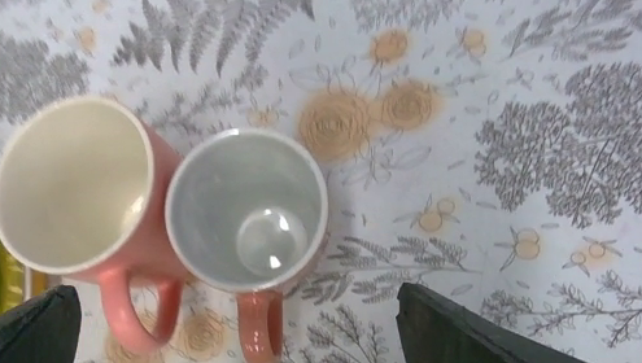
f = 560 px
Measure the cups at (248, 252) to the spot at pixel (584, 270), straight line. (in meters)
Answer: Approximately 0.168m.
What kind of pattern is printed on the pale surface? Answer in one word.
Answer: Floral
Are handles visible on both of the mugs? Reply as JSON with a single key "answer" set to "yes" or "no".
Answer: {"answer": "yes"}
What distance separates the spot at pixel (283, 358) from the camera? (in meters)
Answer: Approximately 0.292m.
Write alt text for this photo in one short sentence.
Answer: Two pinkish mugs with pale insides sit side by side on a printed surface, seen from above.
